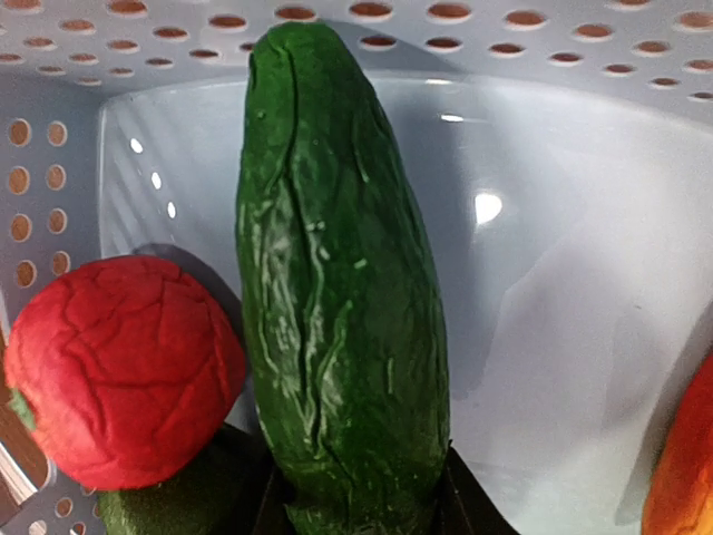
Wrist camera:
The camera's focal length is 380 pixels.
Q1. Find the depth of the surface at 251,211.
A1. 6.0 cm.

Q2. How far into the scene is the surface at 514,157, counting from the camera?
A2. 9.9 cm.

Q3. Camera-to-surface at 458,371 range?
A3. 11.4 cm.

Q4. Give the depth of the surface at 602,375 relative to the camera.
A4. 10.8 cm.

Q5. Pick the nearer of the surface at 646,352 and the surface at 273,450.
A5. The surface at 273,450.

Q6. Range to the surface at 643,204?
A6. 9.5 cm.

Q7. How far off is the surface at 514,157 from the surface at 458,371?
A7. 6.7 cm.

